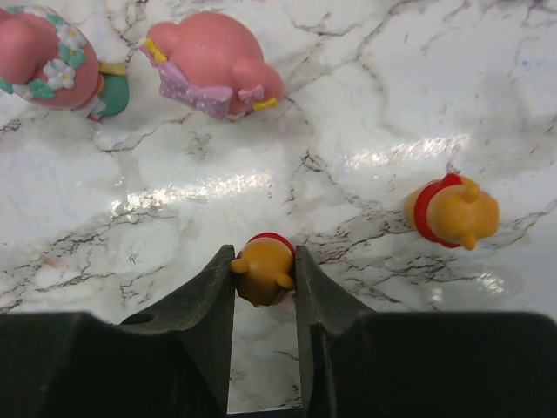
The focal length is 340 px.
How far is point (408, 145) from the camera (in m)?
0.172
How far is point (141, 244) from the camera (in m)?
0.184
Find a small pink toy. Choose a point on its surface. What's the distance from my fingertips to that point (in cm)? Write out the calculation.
Where the fingertips would meet: pixel (266, 256), depth ≈ 14.9 cm
Small pink toy: pixel (207, 57), depth ≈ 12.8 cm
Forward = object depth − fingertip depth = 12.8 − 14.9 = -2.1 cm
Right of the fingertips ≈ -2.2 cm
Down from the fingertips ≈ -7.7 cm
Distance = √(forward² + right² + down²) = √((-2.1)² + (-2.2)² + (-7.7)²) = 8.3 cm
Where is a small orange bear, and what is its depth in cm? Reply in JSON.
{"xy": [449, 211], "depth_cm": 12.6}
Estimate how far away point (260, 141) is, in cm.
18.0
